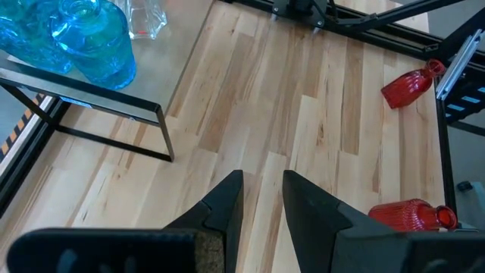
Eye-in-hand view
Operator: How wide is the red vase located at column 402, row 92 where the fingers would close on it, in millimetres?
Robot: 50 millimetres
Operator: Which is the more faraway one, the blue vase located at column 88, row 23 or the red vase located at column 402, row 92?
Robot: the red vase
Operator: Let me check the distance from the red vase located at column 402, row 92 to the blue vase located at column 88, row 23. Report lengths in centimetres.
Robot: 54.9 centimetres
